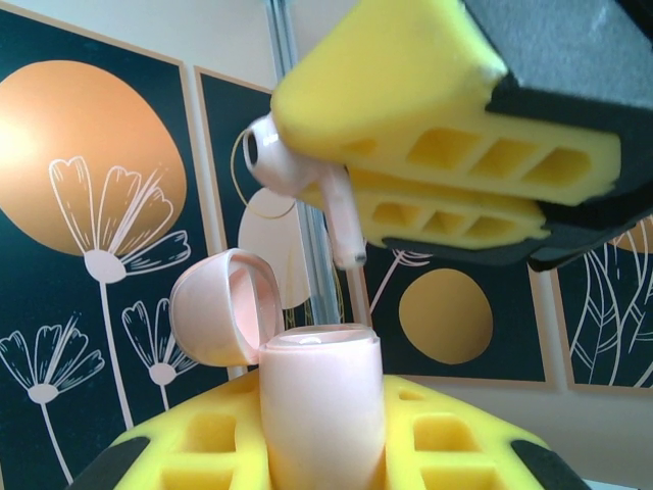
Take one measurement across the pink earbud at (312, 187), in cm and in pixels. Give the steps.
True size ~ 3.0 cm
Edge pixels: (253, 123), (363, 241)
Apparent size = sqrt((363 - 253)**2 + (241 - 123)**2) = 161 px
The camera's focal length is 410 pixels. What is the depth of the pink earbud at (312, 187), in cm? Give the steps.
Depth = focal length * true size / apparent size = 410 * 3.0 / 161 = 7.6 cm
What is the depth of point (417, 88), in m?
0.063
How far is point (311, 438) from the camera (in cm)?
6.8
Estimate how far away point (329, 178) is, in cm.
7.7
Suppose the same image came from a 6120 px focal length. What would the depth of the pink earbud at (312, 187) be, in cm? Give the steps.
Depth = focal length * true size / apparent size = 6120 * 3.0 / 161 = 114.0 cm
